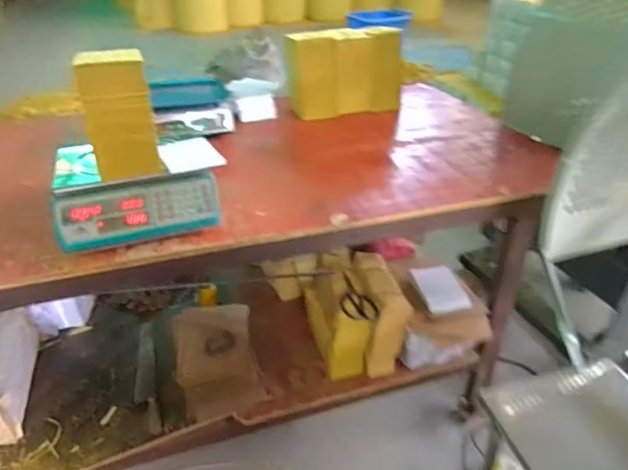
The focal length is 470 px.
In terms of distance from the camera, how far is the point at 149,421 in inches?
45.28

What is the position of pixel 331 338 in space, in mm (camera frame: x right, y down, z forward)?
(45, 273, 1227)

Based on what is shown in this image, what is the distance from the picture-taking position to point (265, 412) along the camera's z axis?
119.9 cm

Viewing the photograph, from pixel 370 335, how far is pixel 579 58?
2.955 ft

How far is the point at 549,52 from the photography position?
1266mm

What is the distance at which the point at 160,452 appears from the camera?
1109mm

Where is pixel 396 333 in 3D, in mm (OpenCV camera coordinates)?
(216, 260, 1226)

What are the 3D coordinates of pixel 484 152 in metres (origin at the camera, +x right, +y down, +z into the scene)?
(0.449, -0.218, 1.234)

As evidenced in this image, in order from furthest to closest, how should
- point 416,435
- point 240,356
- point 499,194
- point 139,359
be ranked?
point 416,435, point 139,359, point 240,356, point 499,194

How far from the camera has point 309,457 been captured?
56.29 inches

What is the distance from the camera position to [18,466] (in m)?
1.06

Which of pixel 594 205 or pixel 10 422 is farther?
pixel 10 422

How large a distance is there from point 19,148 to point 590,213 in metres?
1.66

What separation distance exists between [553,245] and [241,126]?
3.029ft

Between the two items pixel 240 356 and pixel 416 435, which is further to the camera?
pixel 416 435

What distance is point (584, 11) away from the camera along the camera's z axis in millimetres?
1152

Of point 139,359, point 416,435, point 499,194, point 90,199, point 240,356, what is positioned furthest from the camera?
point 416,435

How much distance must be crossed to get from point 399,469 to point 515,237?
81.0 centimetres

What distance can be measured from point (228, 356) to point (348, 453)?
567 millimetres

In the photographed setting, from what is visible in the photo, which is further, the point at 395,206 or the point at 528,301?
the point at 528,301

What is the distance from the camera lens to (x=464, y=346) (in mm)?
1260

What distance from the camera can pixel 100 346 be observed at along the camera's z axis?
55.55 inches

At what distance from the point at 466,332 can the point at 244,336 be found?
0.58m
